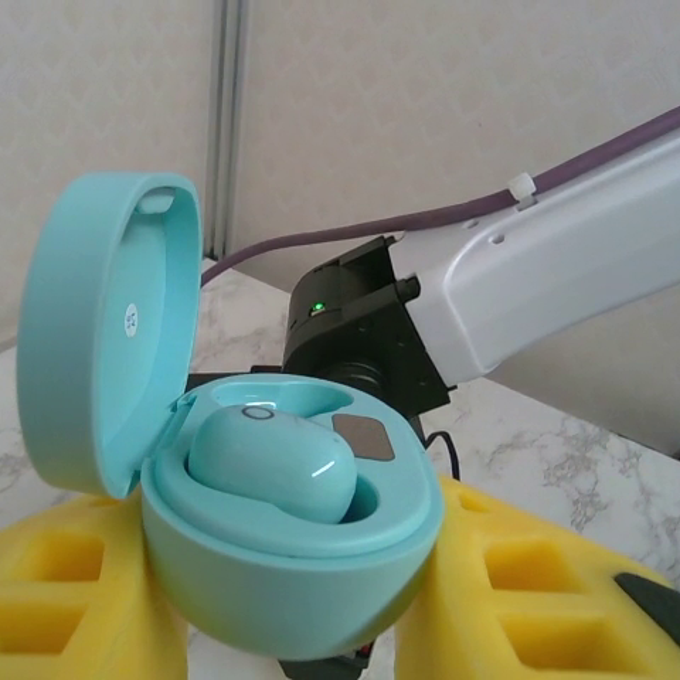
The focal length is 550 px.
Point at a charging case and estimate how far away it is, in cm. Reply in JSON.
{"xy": [278, 584], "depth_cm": 5.6}
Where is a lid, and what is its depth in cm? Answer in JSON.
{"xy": [80, 301], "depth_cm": 5.0}
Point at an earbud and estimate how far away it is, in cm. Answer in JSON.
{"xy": [281, 459], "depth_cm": 6.3}
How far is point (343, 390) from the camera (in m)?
0.102
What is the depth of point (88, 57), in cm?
61.1
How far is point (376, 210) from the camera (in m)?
0.770
